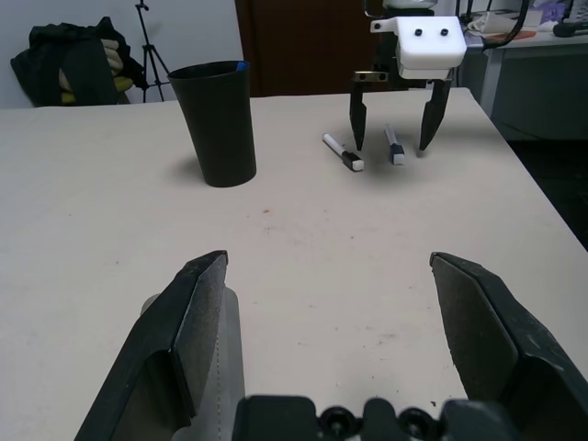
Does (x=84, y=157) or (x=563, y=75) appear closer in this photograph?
(x=84, y=157)

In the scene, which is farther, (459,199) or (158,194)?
(158,194)

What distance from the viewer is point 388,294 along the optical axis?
234mm

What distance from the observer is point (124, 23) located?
2041 millimetres

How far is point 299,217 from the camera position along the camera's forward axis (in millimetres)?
323

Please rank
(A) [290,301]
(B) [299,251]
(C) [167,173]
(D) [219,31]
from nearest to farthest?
(A) [290,301] < (B) [299,251] < (C) [167,173] < (D) [219,31]

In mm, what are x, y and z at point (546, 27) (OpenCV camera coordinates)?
(877, -677, 1250)

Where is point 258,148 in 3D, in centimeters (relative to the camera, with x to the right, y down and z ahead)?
(-4.8, -9.6, 47.5)

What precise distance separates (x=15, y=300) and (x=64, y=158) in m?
0.321

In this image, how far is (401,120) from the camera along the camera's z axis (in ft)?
1.654

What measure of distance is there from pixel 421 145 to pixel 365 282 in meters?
0.218

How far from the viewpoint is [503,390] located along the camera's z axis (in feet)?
0.249

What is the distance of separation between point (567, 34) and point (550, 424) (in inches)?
56.57

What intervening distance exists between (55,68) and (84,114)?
0.947m

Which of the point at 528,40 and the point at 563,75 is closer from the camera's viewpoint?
the point at 528,40

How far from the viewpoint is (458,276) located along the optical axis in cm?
10.0

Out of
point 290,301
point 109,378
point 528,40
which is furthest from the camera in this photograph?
point 528,40

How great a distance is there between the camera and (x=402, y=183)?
0.357m

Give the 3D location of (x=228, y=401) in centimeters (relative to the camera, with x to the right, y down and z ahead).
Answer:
(-3.0, 8.1, 16.0)

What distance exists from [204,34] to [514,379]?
7.822 feet

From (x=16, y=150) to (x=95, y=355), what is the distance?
1.729 ft

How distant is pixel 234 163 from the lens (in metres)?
0.375

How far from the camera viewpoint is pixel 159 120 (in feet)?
2.086
